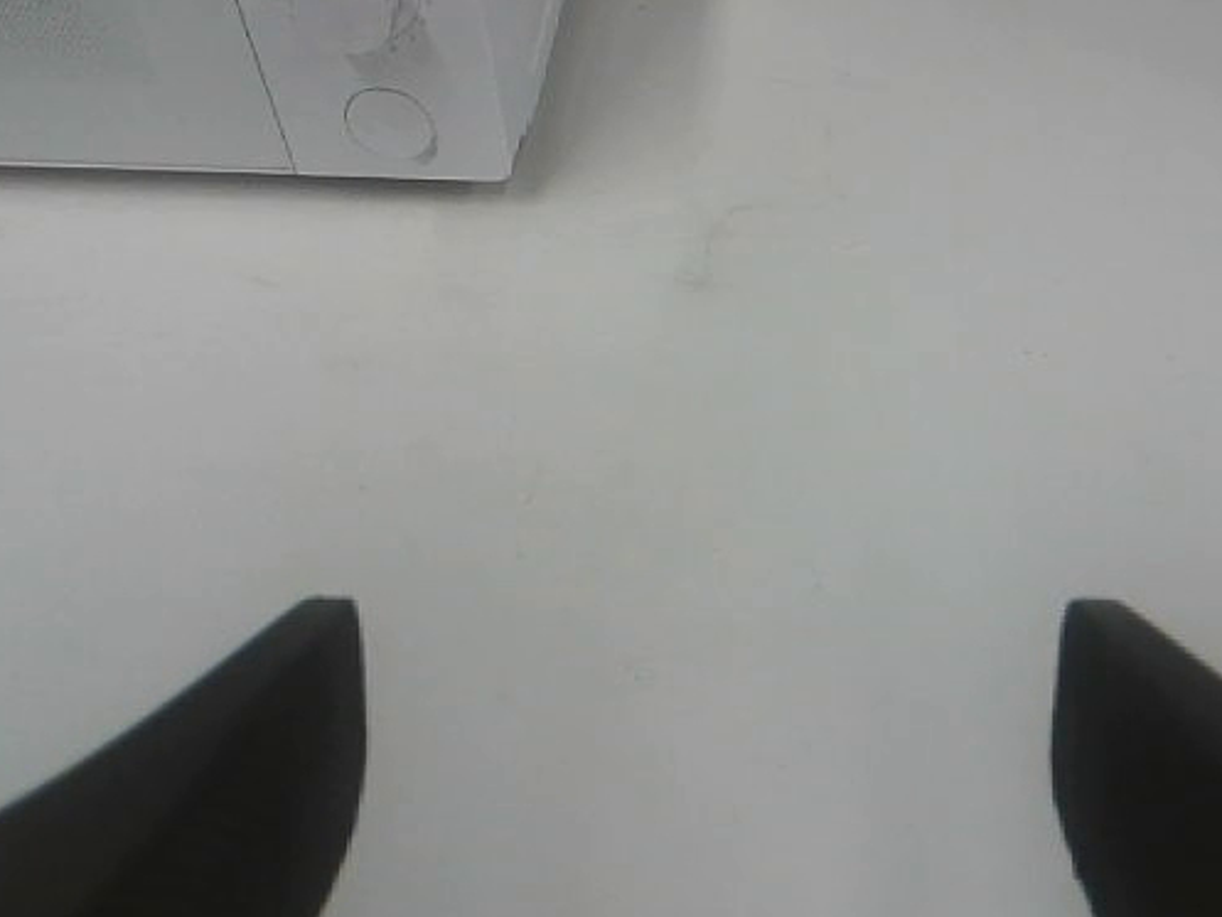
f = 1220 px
Query: At what distance from the camera does the round button seen at (387, 121) appear?
[a] 51 cm
[b] 105 cm
[c] 25 cm
Result: [a]
Query: How wide should I open the fingers to get around the round button seen at (387, 121) (centimeters)? No need to be exact.
Result: 4 cm
